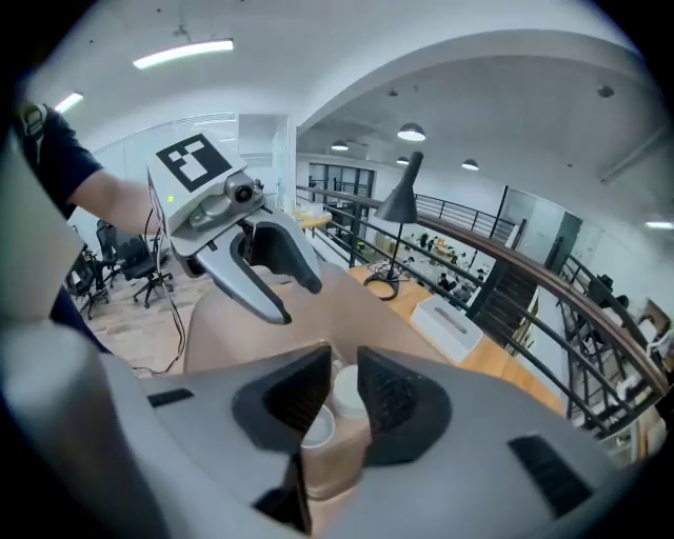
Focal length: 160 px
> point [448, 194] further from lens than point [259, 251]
Yes
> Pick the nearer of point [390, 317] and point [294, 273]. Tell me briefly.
Point [294, 273] is in front.
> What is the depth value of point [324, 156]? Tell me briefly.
5.11m, roughly.
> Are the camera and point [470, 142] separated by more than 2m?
Yes
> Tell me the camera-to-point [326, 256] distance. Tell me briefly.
Around 2.23m.
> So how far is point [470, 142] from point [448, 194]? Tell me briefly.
Roughly 2.07m.
